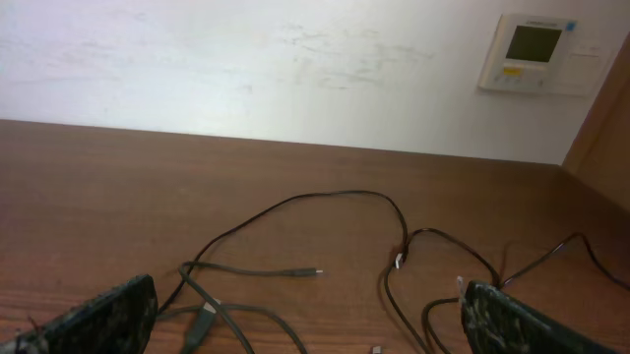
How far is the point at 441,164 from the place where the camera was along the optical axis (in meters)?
0.61

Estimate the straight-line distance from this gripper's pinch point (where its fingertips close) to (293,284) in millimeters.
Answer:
234

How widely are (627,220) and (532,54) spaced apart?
1.024ft

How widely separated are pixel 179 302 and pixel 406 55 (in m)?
0.52

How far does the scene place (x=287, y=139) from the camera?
633 mm

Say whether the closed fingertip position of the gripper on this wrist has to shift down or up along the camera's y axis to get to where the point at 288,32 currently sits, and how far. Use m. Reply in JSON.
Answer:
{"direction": "up", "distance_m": 0.278}

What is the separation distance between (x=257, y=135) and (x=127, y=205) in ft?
0.93

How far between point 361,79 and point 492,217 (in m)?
0.32

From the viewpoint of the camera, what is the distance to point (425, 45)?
55.9cm

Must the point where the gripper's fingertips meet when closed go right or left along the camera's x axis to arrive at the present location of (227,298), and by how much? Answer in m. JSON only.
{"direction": "left", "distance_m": 0.078}

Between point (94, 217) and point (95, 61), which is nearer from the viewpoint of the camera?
point (94, 217)

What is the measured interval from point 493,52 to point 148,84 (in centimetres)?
62.1

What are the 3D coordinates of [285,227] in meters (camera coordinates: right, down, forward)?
(-0.032, 0.063, 0.393)

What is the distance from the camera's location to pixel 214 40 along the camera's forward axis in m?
0.54

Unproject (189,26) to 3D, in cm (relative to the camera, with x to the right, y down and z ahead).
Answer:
(-20.5, -25.0, 52.9)

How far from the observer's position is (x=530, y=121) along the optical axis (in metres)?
0.63

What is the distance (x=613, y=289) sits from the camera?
353 mm

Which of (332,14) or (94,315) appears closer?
(94,315)

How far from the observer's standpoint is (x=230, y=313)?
28.2 centimetres

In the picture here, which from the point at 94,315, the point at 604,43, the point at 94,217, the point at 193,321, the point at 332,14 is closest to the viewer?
the point at 94,315

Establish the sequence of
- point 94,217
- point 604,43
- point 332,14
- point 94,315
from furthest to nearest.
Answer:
point 604,43 → point 332,14 → point 94,217 → point 94,315

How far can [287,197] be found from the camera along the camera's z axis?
0.46m

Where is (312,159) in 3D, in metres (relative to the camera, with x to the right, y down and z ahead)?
(0.001, -0.029, 0.572)

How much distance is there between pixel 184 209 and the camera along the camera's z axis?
1.330 feet

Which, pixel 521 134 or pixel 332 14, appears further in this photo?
pixel 521 134

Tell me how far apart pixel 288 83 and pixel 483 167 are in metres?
0.41

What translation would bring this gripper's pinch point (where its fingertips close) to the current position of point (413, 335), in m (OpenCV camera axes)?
(0.090, 0.106, 0.185)
